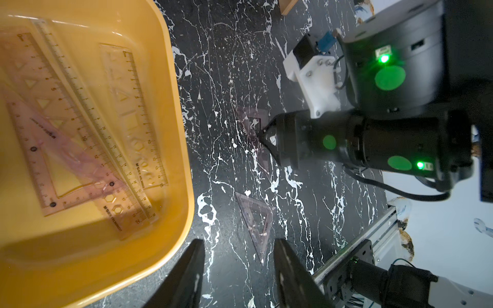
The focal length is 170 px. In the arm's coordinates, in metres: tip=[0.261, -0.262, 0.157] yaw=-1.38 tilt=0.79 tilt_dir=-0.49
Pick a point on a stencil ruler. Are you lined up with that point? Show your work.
Stencil ruler: at (125, 207)
Going straight down, the gripper lands at: (194, 216)
Offset right in the picture ≈ -0.055 m
Offset up in the picture ≈ 0.004 m
Picture right, in the arm's axes = (cos(yaw), sin(yaw)) = (cos(-1.38), sin(-1.38)) = (0.190, -0.982)
Picture up, in the arm's axes = (-sin(yaw), cos(yaw)) = (0.982, 0.190)
Move = offset right × picture right + offset up × picture up = -0.055 × (0.190, -0.982) + 0.004 × (0.982, 0.190) = (-0.007, 0.055) m
New position = tip + move = (0.261, -0.262) + (-0.007, 0.055) = (0.254, -0.207) m
Length of the move = √((-0.007)² + 0.055²) = 0.055 m
Lined up (within 0.02 m)? 0.055 ≥ 0.02, so no
